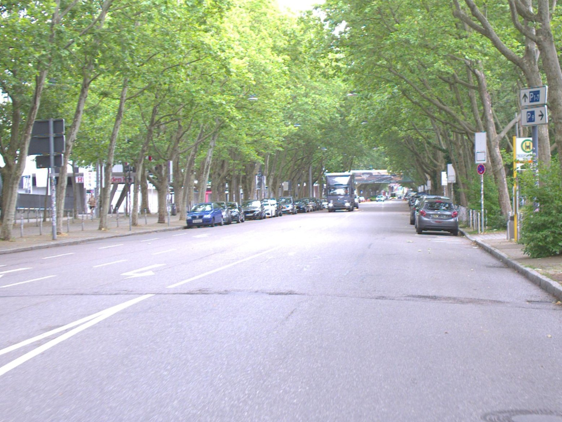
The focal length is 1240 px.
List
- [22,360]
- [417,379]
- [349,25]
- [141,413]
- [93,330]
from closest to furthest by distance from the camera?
[141,413]
[417,379]
[22,360]
[93,330]
[349,25]

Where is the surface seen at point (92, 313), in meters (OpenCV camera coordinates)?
(-2.33, 1.26, 15.36)

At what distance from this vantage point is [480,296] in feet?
63.2

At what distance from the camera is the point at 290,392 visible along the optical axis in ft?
31.3

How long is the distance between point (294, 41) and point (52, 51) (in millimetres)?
39756

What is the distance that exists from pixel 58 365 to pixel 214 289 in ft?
28.5

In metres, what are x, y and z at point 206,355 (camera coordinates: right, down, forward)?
(-0.69, 1.34, 11.56)

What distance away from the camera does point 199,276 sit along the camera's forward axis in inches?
891

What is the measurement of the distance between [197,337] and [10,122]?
182 ft

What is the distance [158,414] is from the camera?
848cm

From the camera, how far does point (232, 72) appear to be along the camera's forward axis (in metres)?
67.8

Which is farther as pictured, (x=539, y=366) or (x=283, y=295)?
(x=283, y=295)

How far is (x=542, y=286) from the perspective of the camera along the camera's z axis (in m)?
22.3

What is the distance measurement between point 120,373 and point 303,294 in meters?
8.21

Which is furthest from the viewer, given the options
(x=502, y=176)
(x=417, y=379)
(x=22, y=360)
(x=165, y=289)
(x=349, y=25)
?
(x=502, y=176)

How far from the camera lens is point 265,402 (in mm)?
9064

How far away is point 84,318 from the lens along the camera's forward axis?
1480 cm

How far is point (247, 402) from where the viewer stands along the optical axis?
8.99 metres

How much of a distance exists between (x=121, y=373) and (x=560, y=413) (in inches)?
141

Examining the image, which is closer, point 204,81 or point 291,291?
point 291,291

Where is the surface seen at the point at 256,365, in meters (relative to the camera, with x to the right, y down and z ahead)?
(-0.22, 1.34, 10.91)

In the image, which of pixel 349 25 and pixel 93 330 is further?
pixel 349 25

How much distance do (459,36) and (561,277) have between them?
3113 cm
